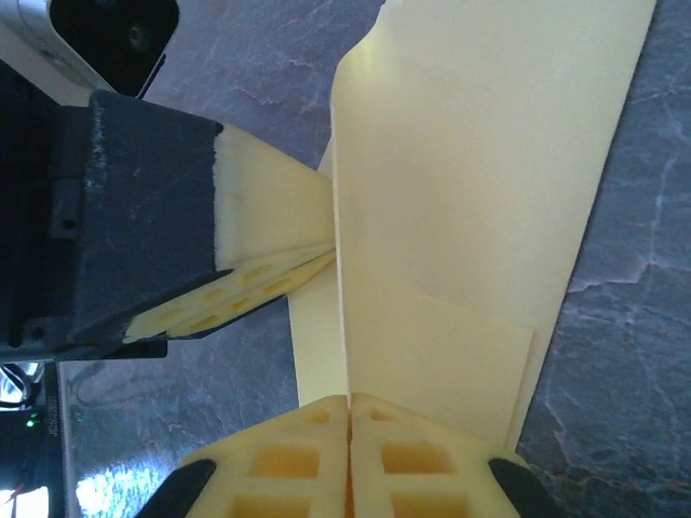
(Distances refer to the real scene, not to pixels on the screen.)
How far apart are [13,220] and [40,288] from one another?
0.017 m

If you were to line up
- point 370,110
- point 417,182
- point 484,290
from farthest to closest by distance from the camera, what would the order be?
point 370,110 > point 417,182 > point 484,290

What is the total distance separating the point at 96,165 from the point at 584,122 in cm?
11.1

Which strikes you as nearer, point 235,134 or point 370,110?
point 235,134

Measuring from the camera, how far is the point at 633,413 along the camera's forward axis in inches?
2.99

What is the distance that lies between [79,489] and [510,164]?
0.334 metres

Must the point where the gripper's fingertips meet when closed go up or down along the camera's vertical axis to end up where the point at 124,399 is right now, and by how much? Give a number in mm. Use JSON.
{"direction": "down", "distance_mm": 54}

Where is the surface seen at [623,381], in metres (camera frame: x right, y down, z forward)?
(0.051, 0.024, 0.078)

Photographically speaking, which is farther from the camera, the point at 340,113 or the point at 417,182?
the point at 340,113

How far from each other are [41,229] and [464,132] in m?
0.113

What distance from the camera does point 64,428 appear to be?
1.117ft

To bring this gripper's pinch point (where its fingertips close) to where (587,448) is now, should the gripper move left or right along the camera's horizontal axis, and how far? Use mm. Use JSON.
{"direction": "right", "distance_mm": 45}

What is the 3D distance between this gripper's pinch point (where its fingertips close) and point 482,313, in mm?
39

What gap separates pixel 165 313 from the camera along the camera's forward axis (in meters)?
0.101

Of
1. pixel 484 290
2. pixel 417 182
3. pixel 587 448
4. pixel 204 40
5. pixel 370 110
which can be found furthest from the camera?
pixel 204 40

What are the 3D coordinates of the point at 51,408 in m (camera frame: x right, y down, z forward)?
(-0.261, 0.134, 0.365)

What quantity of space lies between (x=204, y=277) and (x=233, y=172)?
0.025 m

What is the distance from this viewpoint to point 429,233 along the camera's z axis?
118 millimetres

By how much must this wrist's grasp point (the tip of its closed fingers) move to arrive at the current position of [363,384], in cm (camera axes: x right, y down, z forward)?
(0.3, 0.0, 2.1)

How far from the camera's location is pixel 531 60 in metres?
0.107

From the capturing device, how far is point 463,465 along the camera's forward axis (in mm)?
62

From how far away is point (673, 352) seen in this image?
7.4 centimetres

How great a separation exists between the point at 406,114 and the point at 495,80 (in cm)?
3.0

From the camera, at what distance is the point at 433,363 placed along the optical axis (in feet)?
0.351

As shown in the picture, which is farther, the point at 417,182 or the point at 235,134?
the point at 417,182

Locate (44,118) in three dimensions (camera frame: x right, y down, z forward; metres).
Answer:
(-0.078, -0.035, 0.107)

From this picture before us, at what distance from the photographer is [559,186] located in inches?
3.76
